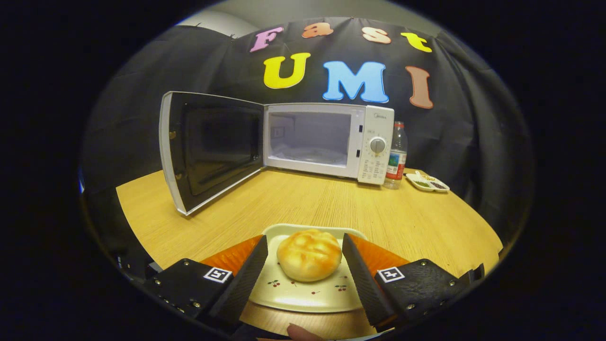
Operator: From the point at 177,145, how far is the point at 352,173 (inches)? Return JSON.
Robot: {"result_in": 16}
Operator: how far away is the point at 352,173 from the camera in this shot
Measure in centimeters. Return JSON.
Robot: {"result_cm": 40}
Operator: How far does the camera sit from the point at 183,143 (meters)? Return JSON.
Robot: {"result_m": 0.19}
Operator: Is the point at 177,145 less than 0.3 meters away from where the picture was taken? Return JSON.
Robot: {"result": true}
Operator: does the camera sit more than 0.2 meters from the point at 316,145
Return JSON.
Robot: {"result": true}
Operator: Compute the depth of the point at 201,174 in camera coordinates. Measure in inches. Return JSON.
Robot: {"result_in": 10}
